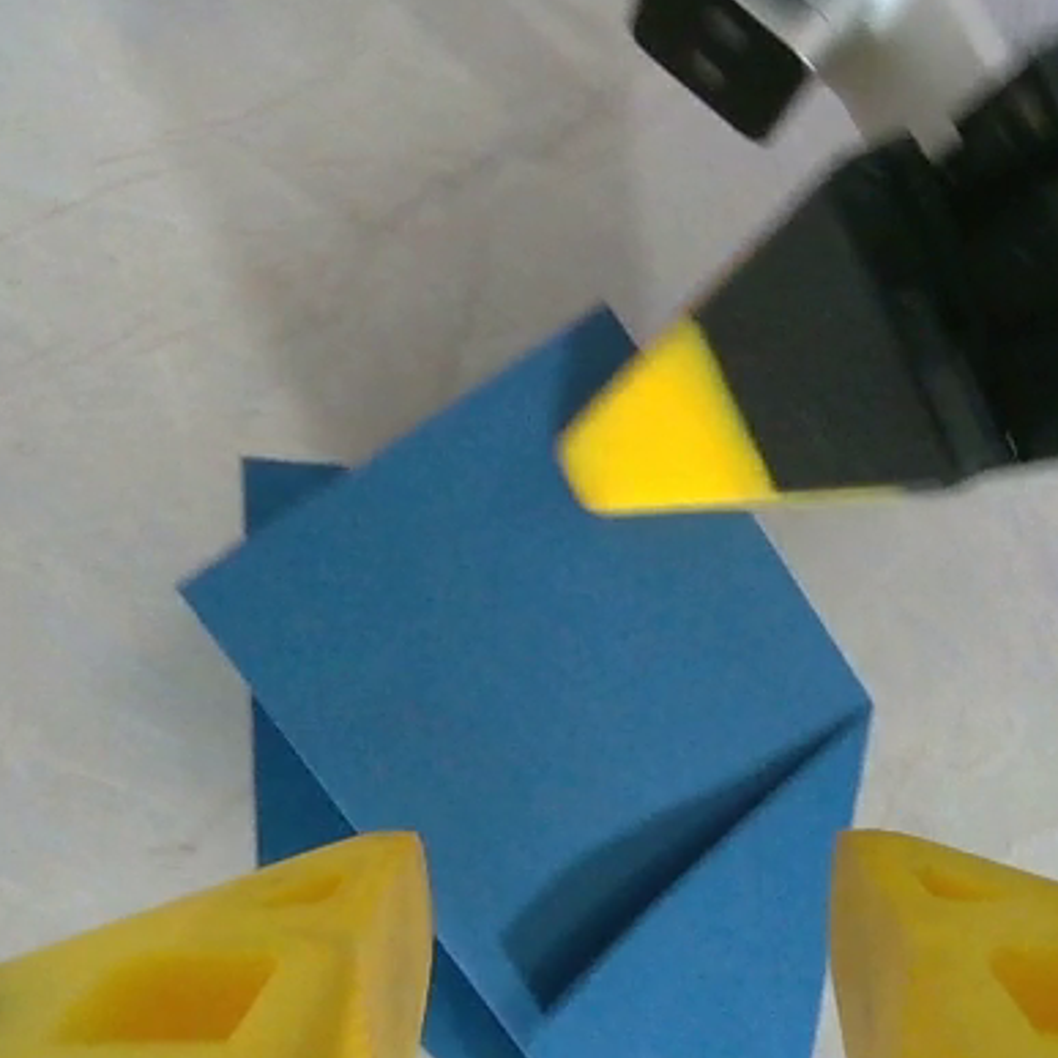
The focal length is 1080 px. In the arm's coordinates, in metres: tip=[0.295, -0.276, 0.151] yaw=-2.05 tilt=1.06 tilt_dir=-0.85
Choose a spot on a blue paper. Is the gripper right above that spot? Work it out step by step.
Blue paper: at (613, 714)
Going straight down, the gripper lands at: (217, 980)
Offset right in the picture ≈ 0.053 m
Offset up in the picture ≈ 0.044 m
Picture right, in the arm's axes = (cos(yaw), sin(yaw)) = (cos(-2.05), sin(-2.05)) = (-0.461, -0.887)
Picture up, in the arm's axes = (-sin(yaw), cos(yaw)) = (0.887, -0.461)
Move = offset right · picture right + offset up · picture up = 0.053 · (-0.461, -0.887) + 0.044 · (0.887, -0.461) = (0.015, -0.067) m
Goal = tip + move = (0.295, -0.276) + (0.015, -0.067) = (0.310, -0.343) m
Length of the move = √(0.015² + (-0.067)²) = 0.069 m
Lined up (within 0.02 m)? 0.069 ≥ 0.02, so no
